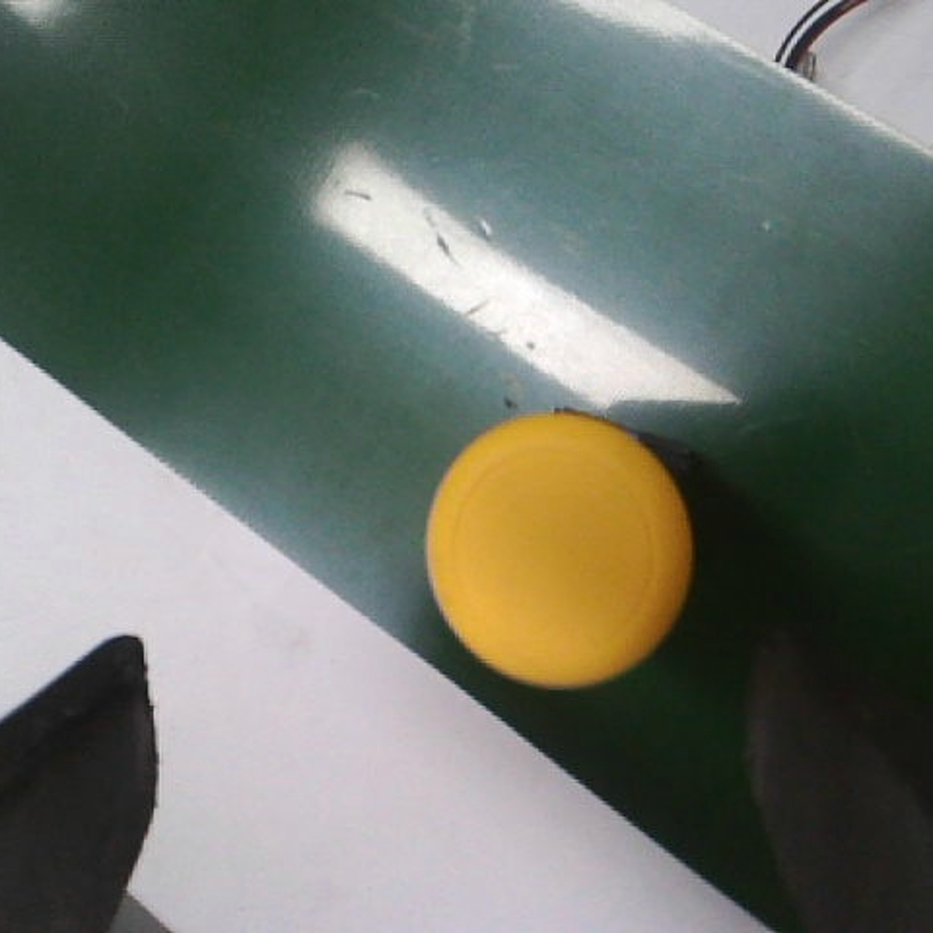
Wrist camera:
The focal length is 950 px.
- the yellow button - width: 36 mm
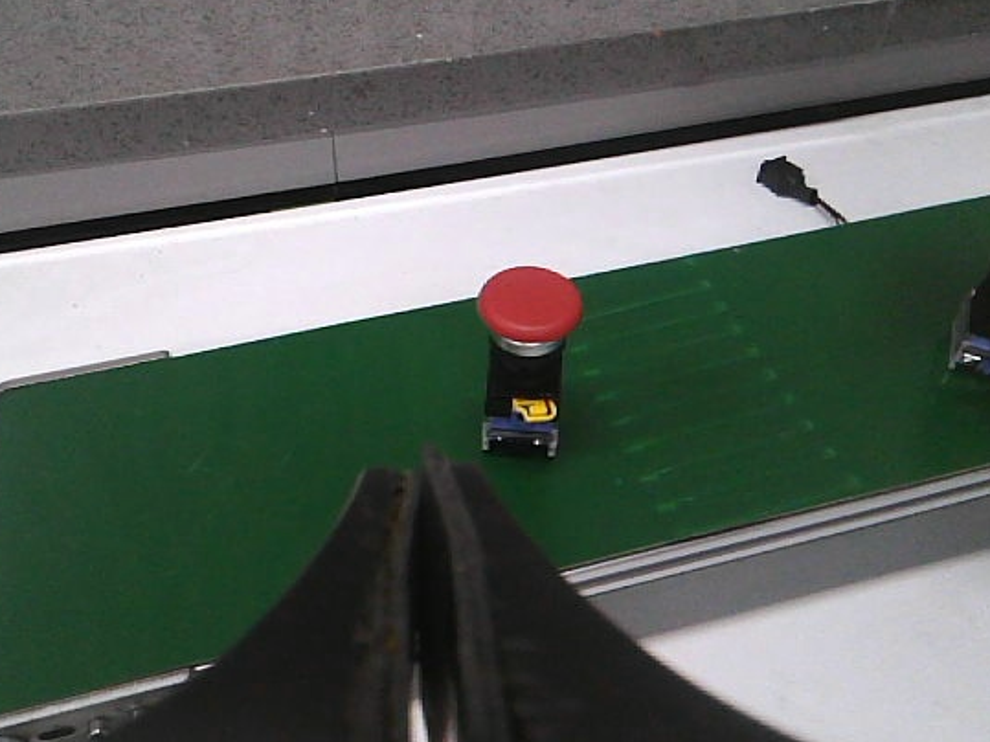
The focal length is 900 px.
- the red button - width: 37 mm
